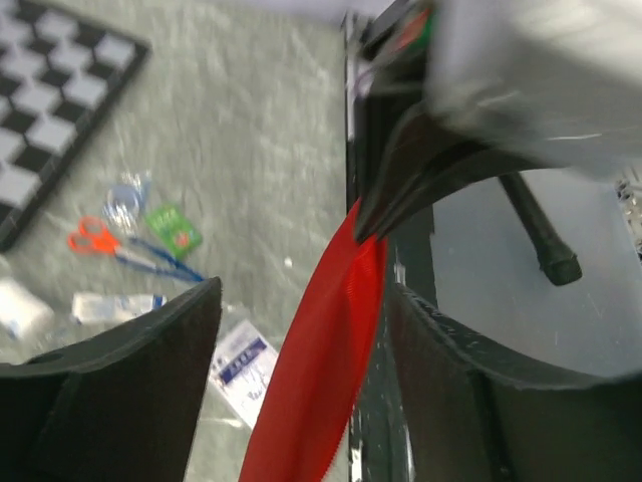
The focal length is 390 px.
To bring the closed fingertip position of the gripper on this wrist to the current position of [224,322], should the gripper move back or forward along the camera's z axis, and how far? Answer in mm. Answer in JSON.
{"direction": "forward", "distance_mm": 265}

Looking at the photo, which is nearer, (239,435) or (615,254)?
(239,435)

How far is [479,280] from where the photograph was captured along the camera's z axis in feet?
1.734

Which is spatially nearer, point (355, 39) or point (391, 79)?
point (391, 79)

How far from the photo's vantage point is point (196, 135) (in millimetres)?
496

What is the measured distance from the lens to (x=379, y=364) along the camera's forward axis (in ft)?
1.453

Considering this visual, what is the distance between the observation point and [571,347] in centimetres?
52.9

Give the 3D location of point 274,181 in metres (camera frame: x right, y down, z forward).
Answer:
(-0.058, -0.079, 0.501)

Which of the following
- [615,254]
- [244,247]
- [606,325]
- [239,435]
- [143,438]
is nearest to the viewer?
[143,438]

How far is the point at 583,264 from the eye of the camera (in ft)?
1.960

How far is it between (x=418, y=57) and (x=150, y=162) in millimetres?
412

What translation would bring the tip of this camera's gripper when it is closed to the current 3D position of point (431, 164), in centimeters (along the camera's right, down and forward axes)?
(5.0, -4.9, 0.5)

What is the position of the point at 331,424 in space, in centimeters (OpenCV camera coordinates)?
(0.5, 8.1, 17.6)

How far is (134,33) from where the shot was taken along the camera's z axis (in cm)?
53.3

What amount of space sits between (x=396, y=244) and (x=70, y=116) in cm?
41.1

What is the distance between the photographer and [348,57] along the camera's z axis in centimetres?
63.3

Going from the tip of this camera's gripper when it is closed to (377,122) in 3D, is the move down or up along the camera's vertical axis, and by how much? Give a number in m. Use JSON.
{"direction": "up", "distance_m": 0.074}

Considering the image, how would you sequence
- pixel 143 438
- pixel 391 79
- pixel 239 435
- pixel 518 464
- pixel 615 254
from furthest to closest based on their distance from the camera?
pixel 615 254 > pixel 239 435 > pixel 391 79 > pixel 143 438 > pixel 518 464

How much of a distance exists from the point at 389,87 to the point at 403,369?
0.108 m

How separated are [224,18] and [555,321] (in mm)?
653

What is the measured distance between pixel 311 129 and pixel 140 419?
509 mm

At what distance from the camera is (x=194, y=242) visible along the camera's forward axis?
16.71 inches

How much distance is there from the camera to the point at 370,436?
0.410 meters

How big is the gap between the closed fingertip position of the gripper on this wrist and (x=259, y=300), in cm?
29.5

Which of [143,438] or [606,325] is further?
[606,325]

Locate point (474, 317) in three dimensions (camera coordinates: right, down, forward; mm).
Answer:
(200, 95, 503)

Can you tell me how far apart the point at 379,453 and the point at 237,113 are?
1.461 ft
